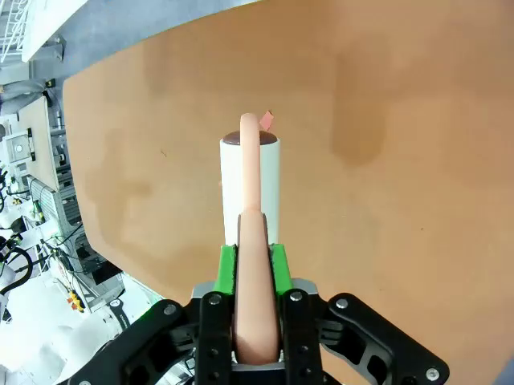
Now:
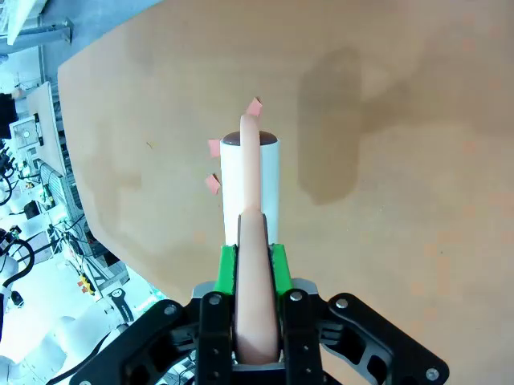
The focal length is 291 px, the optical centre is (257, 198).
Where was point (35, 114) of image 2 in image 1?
[28, 129]
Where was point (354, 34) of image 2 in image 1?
[350, 61]
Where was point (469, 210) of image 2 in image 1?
[442, 194]
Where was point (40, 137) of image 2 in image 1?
[32, 152]
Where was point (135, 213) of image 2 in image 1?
[141, 221]
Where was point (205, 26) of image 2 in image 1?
[222, 51]
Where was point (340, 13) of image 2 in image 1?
[339, 45]
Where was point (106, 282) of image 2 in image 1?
[96, 300]
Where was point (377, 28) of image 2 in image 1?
[368, 57]
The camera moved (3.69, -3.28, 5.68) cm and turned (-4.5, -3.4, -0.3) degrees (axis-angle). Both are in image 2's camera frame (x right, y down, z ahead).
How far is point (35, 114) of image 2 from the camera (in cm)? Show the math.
Same point in image 1: (28, 129)
Lens distortion: too large to triangulate
Depth by eye ≈ 161.8 cm
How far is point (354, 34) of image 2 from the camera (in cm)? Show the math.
Same point in image 1: (350, 61)
Lens distortion: too large to triangulate
Depth by eye ≈ 20.5 cm
